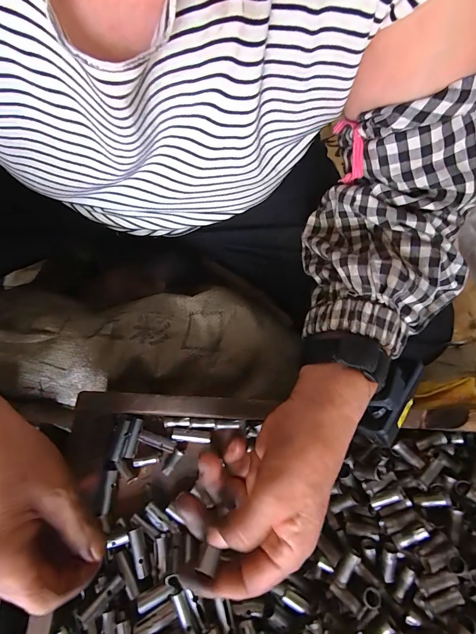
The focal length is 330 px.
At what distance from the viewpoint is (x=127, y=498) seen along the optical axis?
31.1 cm

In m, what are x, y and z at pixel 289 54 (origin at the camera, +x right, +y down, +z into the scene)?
(0.031, -0.160, 0.202)

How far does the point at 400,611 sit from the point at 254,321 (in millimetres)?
262

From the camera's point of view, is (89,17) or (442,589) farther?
(442,589)

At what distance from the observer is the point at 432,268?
252 millimetres

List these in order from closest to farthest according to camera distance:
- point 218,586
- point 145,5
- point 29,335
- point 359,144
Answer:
point 145,5 < point 218,586 < point 359,144 < point 29,335

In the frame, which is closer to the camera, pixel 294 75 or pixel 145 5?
pixel 145 5

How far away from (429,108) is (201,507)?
0.301m

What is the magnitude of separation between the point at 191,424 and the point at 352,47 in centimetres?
31.7

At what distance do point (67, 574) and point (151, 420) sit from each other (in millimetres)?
139

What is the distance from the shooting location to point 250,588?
0.200 metres

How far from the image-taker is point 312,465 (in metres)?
0.196

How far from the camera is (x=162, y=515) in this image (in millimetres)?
300

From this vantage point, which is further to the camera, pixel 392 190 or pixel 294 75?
pixel 392 190

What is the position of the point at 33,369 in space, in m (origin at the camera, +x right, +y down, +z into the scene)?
(-0.208, 0.053, 0.338)

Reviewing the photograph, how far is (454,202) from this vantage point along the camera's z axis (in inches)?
9.86

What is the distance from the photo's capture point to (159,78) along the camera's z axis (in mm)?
206

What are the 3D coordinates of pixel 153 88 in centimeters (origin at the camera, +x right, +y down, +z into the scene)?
(-5.3, -14.4, 20.8)

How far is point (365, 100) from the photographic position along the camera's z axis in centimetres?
23.3

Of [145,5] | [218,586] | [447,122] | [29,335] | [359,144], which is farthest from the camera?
[29,335]

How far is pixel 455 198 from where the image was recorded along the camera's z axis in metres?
0.253

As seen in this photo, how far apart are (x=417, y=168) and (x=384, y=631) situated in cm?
32.3

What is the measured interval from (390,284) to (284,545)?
0.610 feet
